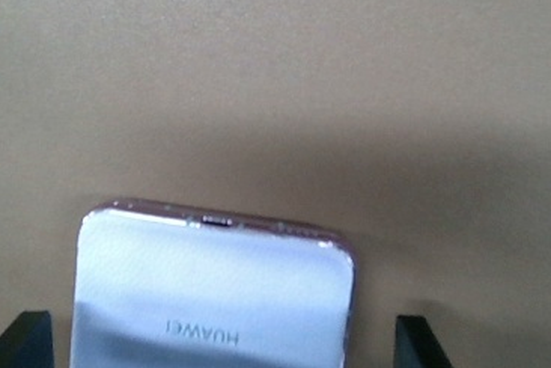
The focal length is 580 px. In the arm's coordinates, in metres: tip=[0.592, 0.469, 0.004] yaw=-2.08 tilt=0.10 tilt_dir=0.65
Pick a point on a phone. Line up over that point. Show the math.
Phone: at (211, 349)
Spot straight below the gripper: (228, 329)
Gap right in the image ~ -0.003 m
Gap up in the image ~ -0.002 m
Image right, in the arm's axes = (cos(yaw), sin(yaw)) = (cos(-2.08), sin(-2.08)) = (-0.487, -0.873)
Image up, in the arm's axes = (-sin(yaw), cos(yaw)) = (0.873, -0.487)
Move = gap right * image right + gap up * image up = -0.003 * (-0.487, -0.873) + (-0.002) * (0.873, -0.487) = (0.000, 0.004) m
New position = tip + move = (0.592, 0.469) + (0.000, 0.004) = (0.592, 0.473) m
Length of the move = sqrt(0.000**2 + 0.004**2) = 0.004 m
Lined up before the move (within 0.02 m)? 0.004 < 0.02, so yes
